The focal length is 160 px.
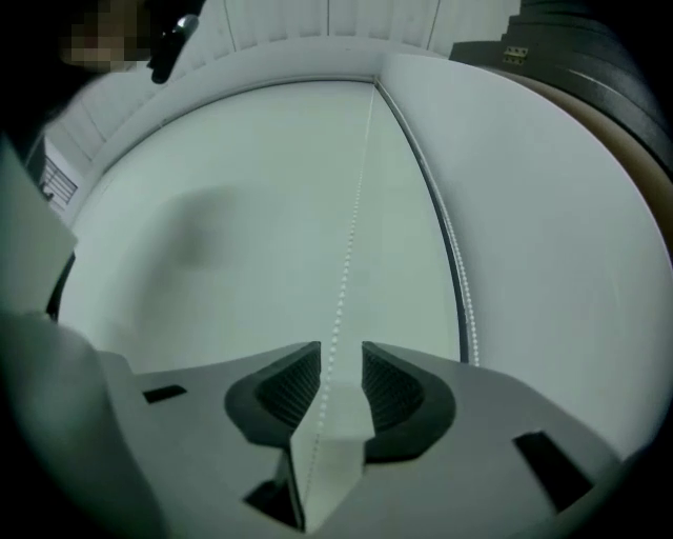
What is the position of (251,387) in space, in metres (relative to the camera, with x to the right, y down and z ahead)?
(-0.031, 0.044, 0.046)

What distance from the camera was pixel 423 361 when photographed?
6.7 centimetres

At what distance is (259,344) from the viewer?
197 mm

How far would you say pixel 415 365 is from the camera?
6.3cm

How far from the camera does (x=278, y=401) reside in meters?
0.058

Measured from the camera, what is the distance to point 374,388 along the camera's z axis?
83mm

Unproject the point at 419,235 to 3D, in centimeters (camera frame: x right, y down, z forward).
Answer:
(14.2, -5.4, 25.3)

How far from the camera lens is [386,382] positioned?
72 millimetres

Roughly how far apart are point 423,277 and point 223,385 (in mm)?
260

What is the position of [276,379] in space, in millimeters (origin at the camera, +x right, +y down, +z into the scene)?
(-26, 49, 58)

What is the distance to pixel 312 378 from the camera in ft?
0.305

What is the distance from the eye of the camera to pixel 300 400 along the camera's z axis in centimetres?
7.6

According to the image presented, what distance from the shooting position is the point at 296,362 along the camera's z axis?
75 mm
